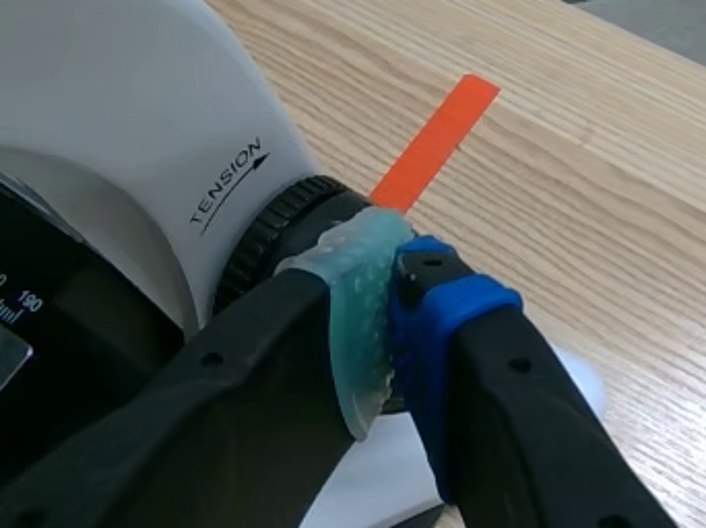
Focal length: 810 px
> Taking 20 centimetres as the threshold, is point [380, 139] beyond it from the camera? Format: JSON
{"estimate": true}
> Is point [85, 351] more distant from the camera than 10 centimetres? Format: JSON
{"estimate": true}
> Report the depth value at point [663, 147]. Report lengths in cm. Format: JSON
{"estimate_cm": 37.5}
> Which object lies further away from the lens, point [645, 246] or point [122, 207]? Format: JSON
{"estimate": "point [645, 246]"}
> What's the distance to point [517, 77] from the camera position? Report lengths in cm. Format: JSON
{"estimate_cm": 40.5}
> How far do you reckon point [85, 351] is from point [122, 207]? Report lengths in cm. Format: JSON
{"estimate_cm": 3.1}
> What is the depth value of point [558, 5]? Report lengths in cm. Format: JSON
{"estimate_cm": 42.0}
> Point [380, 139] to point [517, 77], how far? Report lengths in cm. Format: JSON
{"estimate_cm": 7.7}
